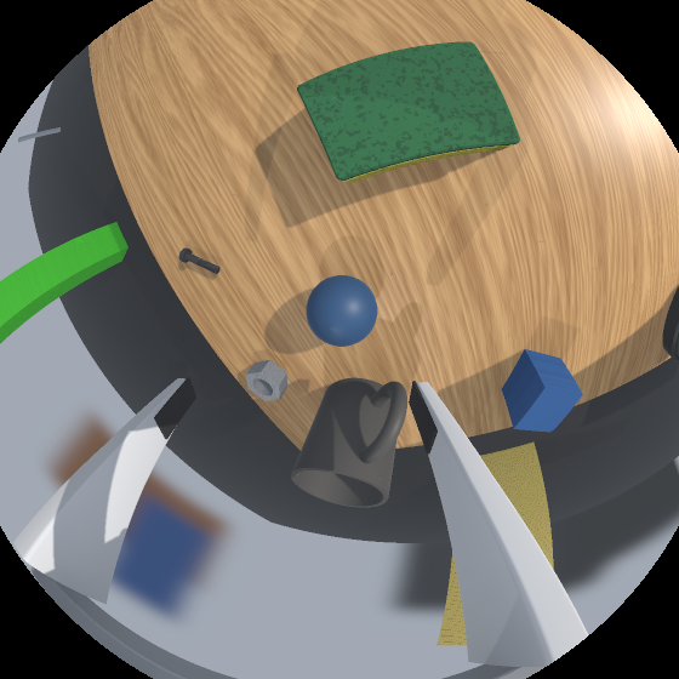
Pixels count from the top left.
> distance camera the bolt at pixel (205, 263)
6.0 inches
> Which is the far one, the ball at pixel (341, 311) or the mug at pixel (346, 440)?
the mug
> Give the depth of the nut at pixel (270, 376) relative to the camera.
7.5 inches
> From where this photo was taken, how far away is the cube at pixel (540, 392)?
4.2 inches
